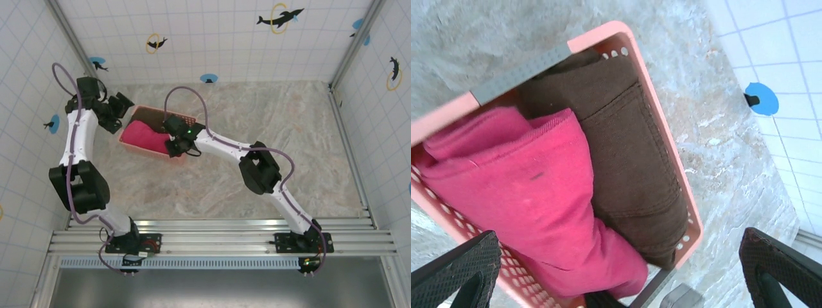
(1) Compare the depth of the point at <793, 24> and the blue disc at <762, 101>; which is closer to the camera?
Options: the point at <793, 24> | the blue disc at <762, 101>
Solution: the point at <793, 24>
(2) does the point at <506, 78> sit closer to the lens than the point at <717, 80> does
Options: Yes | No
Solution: Yes
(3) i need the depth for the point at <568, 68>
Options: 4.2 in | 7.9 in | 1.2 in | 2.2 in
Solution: 7.9 in
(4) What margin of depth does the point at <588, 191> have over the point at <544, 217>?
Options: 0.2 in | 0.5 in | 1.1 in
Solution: 1.1 in
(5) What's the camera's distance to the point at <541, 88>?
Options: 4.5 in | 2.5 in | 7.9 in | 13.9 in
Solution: 7.9 in
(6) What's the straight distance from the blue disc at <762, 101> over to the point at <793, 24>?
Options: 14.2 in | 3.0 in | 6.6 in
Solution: 6.6 in
